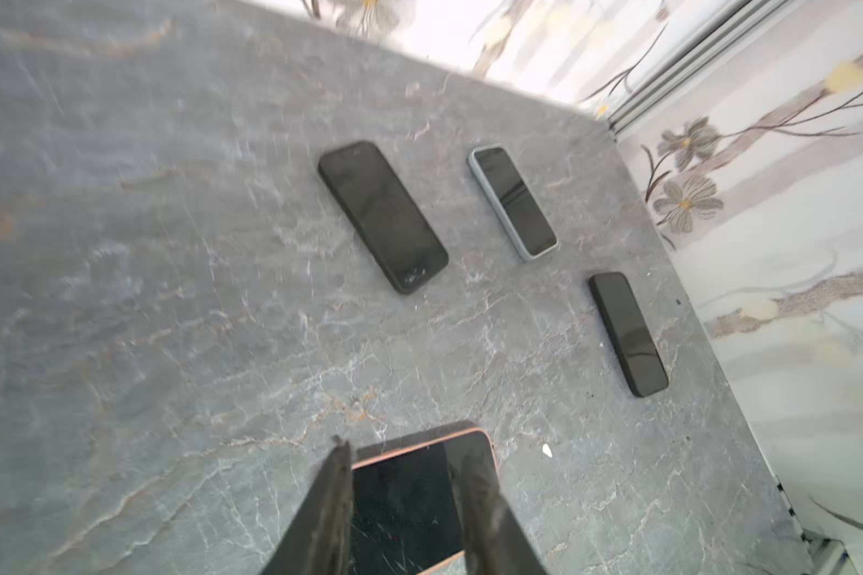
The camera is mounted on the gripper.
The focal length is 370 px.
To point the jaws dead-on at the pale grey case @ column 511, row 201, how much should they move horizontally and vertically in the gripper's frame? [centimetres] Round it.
The alignment correction needed for the pale grey case @ column 511, row 201 in the gripper's own frame is 14 cm right and 6 cm down.
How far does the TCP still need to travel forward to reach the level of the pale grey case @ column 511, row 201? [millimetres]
In the gripper's forward direction, the gap from the tips to the pale grey case @ column 511, row 201 measures 381 mm.
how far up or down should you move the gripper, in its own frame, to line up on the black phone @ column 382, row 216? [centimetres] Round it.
For the arm to point straight at the black phone @ column 382, row 216, its up/down shift in gripper coordinates is 4 cm down.
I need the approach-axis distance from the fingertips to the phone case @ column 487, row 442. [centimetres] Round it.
The gripper's remaining advance to be level with the phone case @ column 487, row 442 is 16 cm.
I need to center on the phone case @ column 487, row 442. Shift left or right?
To bring the tool in line with the phone case @ column 487, row 442, nudge it right.
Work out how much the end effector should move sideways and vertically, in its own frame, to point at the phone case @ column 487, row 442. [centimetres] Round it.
Aligning the claw with the phone case @ column 487, row 442 in the gripper's frame takes 7 cm right and 20 cm down.
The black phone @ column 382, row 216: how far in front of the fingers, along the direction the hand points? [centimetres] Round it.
Ignoring sideways offset, the black phone @ column 382, row 216 is ahead of the fingertips along the approach axis by 27 cm.
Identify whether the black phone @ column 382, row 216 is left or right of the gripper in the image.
The black phone @ column 382, row 216 lies to the gripper's left.
